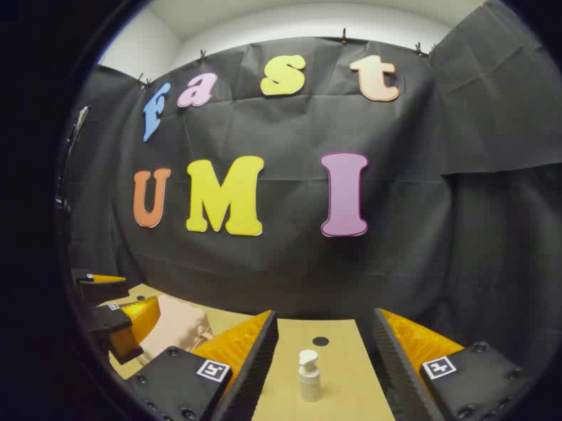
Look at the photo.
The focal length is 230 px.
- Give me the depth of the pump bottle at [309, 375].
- That's 13.2 inches.
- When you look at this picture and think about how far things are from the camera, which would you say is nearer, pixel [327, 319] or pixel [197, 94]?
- Pixel [327, 319] is nearer.
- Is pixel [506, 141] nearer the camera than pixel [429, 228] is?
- Yes
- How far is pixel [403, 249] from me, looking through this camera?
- The depth is 29.1 inches.
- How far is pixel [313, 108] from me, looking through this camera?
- I'd estimate 30.9 inches.
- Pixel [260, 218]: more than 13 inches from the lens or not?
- Yes
